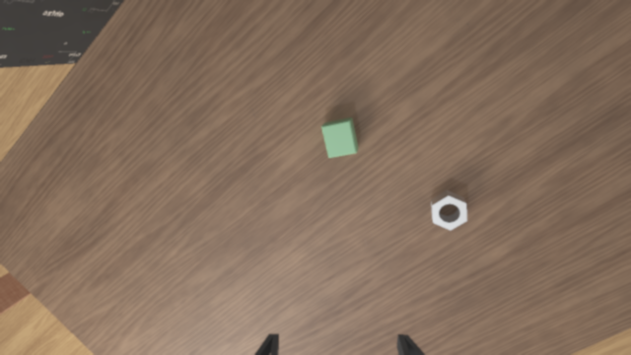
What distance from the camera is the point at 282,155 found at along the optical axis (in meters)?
0.418

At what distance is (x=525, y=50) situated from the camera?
1.125 feet

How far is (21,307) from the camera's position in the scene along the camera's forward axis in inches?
62.96

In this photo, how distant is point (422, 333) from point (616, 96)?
12.19 inches

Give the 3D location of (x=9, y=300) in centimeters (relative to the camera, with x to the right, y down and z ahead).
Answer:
(-101.1, 40.5, 128.9)

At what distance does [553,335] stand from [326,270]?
25.5 cm

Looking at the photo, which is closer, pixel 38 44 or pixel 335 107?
pixel 335 107

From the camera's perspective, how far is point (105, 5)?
84.9 cm

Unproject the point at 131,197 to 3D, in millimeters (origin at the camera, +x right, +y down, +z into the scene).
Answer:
(-223, 25, 473)

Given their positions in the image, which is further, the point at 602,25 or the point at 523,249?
the point at 523,249

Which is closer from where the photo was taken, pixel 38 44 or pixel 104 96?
pixel 104 96

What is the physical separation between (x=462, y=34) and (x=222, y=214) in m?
0.314

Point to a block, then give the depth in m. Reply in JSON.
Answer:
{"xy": [340, 137], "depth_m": 0.379}

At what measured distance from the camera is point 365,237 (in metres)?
0.430

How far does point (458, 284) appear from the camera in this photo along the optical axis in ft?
1.396

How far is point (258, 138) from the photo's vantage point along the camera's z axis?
417mm

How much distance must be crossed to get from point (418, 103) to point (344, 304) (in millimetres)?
247

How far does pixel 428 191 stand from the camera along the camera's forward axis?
40.0 cm

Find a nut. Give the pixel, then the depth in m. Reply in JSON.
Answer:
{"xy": [451, 219], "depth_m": 0.394}
